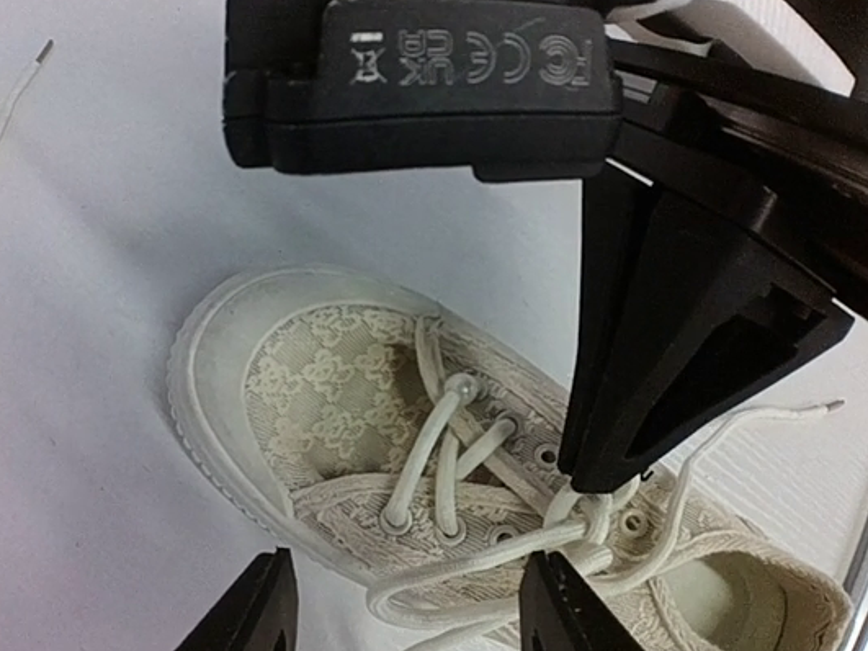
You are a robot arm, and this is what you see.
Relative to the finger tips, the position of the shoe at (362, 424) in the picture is higher.
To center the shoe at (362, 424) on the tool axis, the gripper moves 18 mm to the left and 24 mm down.
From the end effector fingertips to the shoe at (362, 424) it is 80 mm.
